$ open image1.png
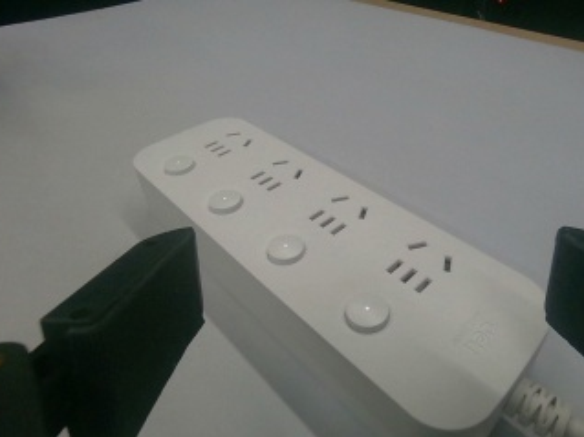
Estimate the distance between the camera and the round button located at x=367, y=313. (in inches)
5.1 inches
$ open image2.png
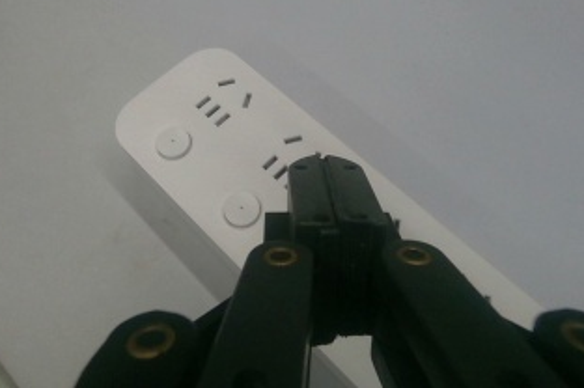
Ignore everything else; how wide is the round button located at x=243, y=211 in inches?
0.6 inches
